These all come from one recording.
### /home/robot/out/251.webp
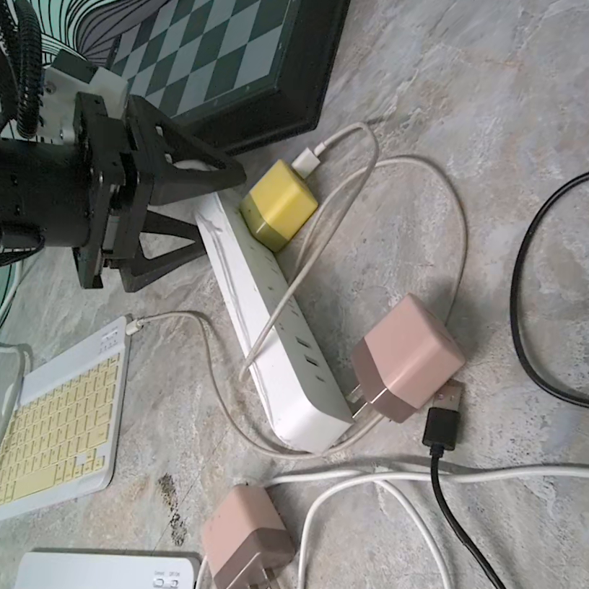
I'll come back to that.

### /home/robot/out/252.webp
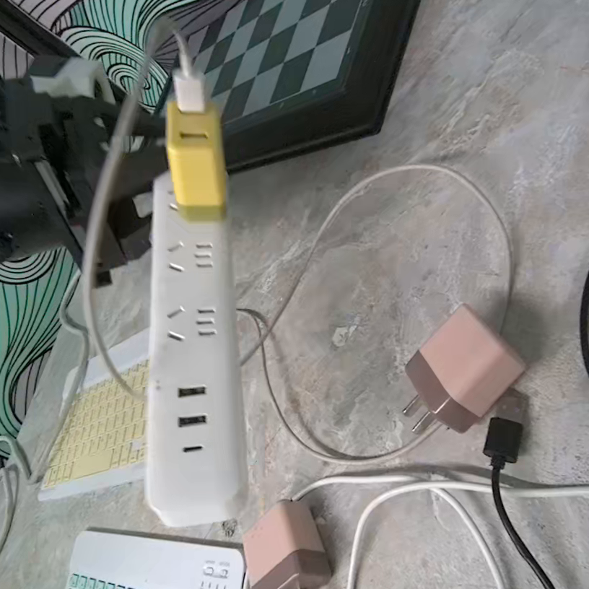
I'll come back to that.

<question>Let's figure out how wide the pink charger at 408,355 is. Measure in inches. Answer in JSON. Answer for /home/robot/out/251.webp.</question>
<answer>{"value_in": 1.9}</answer>
